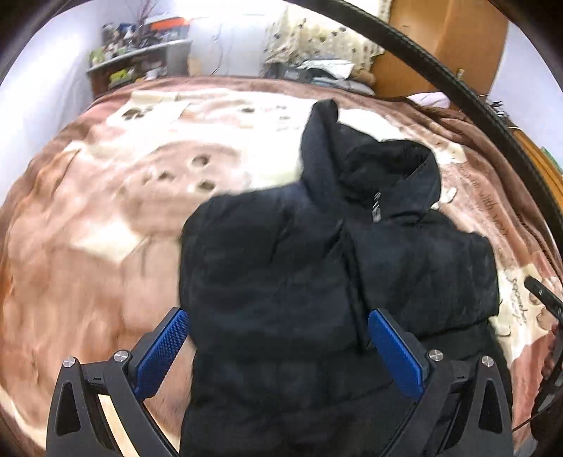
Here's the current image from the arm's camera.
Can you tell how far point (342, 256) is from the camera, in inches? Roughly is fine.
Close to 9 inches.
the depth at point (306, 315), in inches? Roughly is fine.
I'd estimate 8 inches.
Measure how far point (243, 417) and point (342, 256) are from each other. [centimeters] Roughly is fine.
Close to 19 centimeters.
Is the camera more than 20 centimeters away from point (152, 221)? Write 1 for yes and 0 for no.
1
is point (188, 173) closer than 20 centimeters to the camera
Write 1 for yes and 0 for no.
0
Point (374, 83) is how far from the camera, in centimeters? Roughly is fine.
Depth: 122 centimeters.
